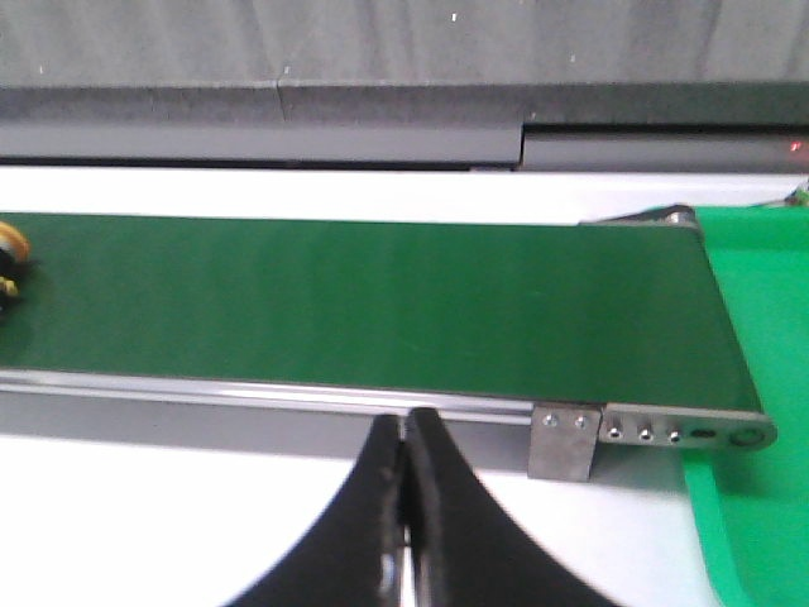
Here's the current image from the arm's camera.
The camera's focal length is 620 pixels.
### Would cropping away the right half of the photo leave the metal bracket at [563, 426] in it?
No.

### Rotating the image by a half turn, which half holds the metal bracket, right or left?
Left.

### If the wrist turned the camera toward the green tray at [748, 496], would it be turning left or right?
Right.

